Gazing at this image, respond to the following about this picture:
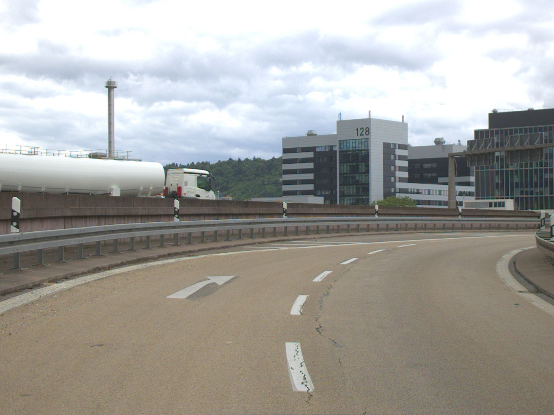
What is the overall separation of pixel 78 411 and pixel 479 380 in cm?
372

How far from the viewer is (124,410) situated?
831cm

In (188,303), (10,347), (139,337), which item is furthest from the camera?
(188,303)

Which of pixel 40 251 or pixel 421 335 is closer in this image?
pixel 421 335

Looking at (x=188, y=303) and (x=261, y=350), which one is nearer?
(x=261, y=350)

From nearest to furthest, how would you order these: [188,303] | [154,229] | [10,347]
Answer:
[10,347] → [188,303] → [154,229]

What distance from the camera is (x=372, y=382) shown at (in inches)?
391

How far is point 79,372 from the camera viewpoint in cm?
995

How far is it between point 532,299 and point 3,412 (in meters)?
12.6

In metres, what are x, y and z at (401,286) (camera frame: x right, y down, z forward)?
(2.20, 1.39, 20.95)

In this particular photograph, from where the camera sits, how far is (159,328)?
13266mm

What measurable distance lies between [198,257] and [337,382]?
17665mm

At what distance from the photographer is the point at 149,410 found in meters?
8.33

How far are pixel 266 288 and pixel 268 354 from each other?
8.00 m

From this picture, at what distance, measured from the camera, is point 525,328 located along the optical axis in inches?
586

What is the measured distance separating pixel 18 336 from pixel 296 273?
1176cm

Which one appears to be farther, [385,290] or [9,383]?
[385,290]

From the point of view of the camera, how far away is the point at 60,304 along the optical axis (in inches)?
604

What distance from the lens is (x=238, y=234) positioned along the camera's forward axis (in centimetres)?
3690

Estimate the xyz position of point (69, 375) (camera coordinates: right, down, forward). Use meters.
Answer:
(-1.71, 1.37, 9.78)

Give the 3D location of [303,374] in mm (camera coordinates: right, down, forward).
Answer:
(228, 1439, 10285)

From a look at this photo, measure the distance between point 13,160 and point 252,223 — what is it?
1175 inches

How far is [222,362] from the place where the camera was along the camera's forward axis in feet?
35.8
